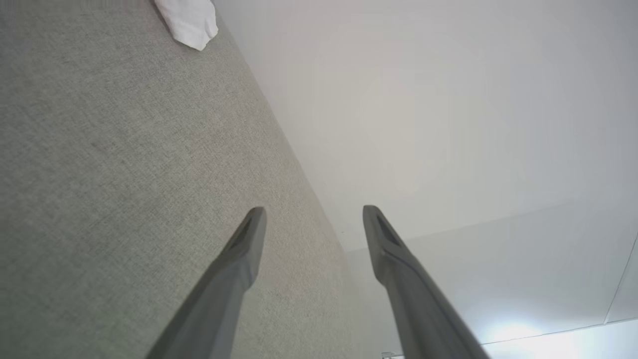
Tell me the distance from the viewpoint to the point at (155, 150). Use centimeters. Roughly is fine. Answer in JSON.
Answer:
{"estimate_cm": 17}
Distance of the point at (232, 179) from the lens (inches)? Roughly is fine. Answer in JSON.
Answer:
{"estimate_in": 9}
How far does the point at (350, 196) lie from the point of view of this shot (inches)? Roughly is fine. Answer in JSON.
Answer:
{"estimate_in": 29}
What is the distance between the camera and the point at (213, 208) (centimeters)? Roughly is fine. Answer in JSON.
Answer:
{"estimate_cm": 20}
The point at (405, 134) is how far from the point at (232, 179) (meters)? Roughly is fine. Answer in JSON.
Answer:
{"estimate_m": 0.45}
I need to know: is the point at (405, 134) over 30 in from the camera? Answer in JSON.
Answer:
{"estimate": false}
